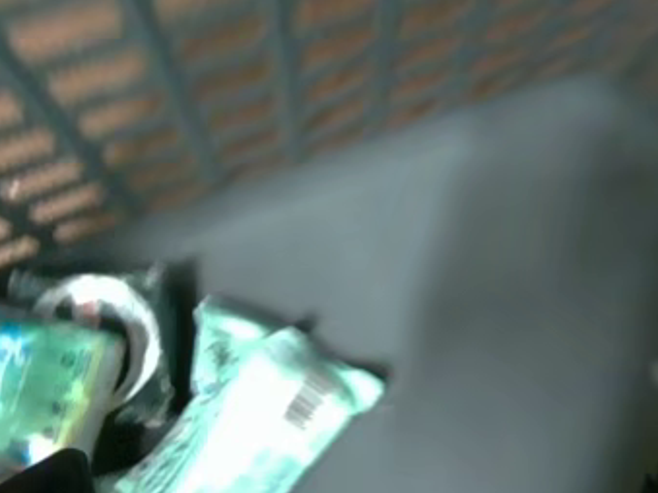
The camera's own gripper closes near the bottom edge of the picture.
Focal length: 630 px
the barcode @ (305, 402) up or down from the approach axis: down
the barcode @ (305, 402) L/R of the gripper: left
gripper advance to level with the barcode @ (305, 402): 0.139 m
